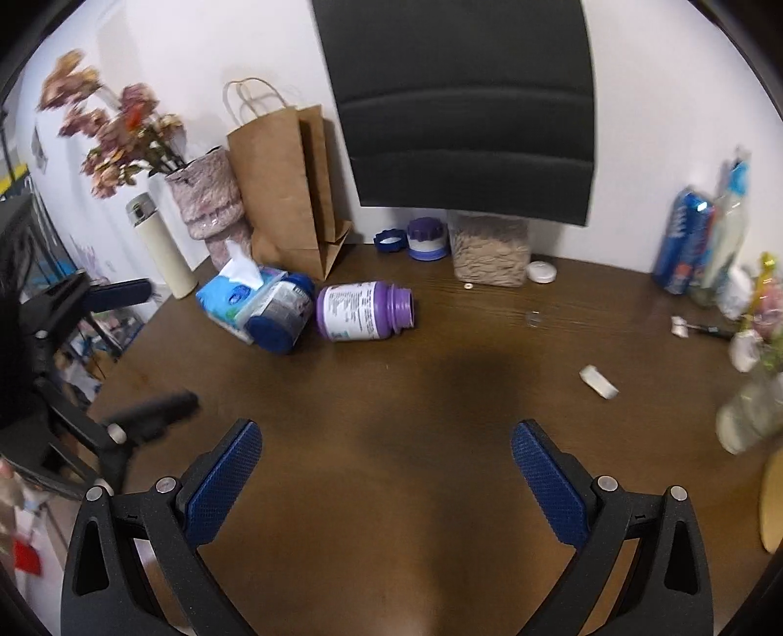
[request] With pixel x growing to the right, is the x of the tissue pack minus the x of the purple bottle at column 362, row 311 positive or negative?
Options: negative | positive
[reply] negative
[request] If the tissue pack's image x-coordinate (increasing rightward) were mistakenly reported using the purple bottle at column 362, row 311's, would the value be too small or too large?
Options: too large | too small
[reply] too large
